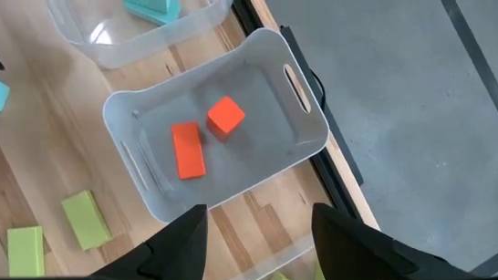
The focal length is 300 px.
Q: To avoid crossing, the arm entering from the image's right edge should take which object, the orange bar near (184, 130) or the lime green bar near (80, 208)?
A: The orange bar.
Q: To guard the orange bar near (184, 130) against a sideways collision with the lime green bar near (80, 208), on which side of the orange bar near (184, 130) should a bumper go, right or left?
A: Left.
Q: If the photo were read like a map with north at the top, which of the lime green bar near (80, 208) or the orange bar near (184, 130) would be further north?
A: The orange bar.
